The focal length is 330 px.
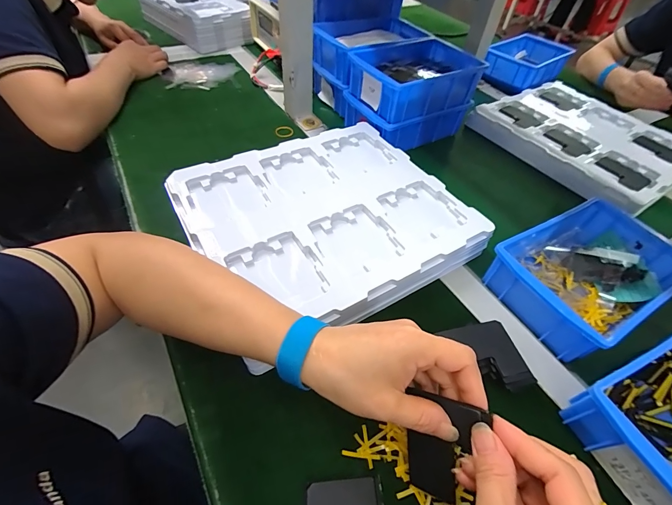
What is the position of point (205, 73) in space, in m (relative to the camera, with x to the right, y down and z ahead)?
(-0.285, -0.391, 0.713)

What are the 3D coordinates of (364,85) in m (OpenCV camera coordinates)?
(0.046, -0.270, 0.526)

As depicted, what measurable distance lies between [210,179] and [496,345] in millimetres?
388

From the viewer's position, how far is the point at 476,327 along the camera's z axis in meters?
0.332

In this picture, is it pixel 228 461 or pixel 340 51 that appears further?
pixel 340 51

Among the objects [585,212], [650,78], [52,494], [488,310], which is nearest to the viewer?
[52,494]

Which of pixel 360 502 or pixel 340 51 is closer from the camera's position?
pixel 360 502

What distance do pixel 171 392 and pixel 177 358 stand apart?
0.786 m

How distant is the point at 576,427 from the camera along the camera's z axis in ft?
0.949

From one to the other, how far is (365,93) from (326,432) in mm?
492

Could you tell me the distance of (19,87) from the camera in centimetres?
44.7

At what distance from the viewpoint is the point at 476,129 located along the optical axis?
2.059ft

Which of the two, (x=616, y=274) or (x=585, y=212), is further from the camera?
(x=585, y=212)

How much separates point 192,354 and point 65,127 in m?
0.418

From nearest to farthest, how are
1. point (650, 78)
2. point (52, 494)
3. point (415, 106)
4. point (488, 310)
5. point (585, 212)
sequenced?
point (52, 494) < point (488, 310) < point (585, 212) < point (415, 106) < point (650, 78)

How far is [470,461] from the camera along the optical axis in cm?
21.0

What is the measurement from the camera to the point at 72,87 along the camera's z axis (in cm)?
47.8

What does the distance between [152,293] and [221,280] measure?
5.4 cm

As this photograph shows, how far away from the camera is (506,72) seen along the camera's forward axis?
2.473ft

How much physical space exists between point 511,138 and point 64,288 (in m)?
0.665

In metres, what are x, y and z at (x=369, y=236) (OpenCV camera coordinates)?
(0.041, -0.020, 0.393)

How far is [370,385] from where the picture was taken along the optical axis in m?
0.211

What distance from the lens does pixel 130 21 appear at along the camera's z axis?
0.845 metres
